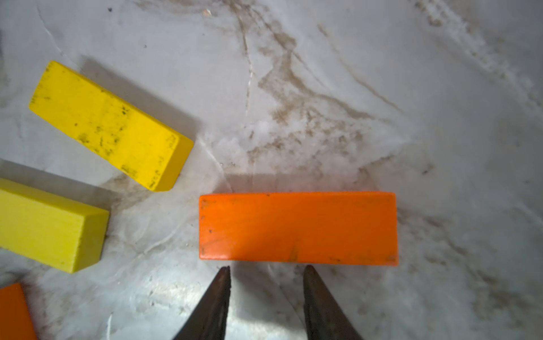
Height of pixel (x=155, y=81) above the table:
0 mm
